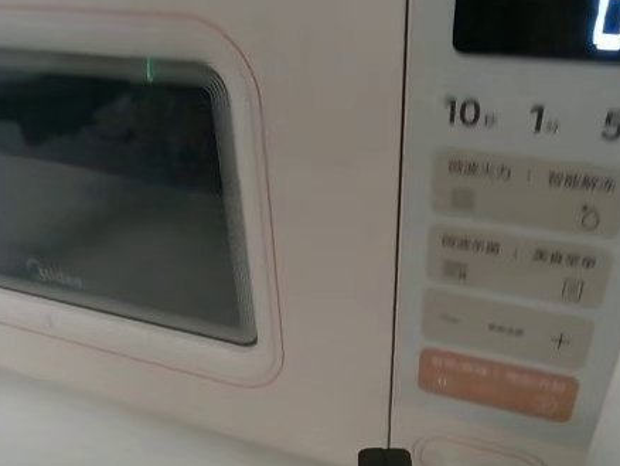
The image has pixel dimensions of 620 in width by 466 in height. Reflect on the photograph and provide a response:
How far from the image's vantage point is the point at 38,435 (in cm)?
31.6

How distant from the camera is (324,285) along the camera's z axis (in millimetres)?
217

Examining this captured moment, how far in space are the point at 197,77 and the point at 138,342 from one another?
0.466ft

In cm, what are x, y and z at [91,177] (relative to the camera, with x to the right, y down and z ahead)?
(-9.3, -2.3, 25.0)

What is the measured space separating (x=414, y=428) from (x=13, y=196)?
21.3cm

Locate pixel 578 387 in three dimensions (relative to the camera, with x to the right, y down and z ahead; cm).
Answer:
(9.7, 5.6, 19.0)

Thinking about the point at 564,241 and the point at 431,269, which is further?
the point at 431,269

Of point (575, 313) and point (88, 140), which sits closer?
point (575, 313)

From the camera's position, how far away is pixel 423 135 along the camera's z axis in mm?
174

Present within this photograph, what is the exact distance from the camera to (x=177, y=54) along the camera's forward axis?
201 mm

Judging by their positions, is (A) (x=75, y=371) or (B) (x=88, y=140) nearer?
(B) (x=88, y=140)

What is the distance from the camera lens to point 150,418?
321 mm

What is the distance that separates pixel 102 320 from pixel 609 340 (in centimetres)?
23.2

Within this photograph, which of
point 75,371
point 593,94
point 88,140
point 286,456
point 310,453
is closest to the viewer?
point 593,94

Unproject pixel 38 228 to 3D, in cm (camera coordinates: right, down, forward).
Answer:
(-12.9, -0.1, 27.9)

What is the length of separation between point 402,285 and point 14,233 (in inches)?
7.85

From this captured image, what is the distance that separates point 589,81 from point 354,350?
0.13 metres

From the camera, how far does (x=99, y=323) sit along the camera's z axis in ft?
0.95

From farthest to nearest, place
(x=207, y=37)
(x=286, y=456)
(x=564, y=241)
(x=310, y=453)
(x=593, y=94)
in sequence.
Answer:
(x=286, y=456), (x=310, y=453), (x=207, y=37), (x=564, y=241), (x=593, y=94)

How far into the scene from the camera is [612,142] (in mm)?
152

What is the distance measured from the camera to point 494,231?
0.583 feet

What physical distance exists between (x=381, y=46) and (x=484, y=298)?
0.295ft

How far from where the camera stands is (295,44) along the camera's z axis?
18.0 centimetres
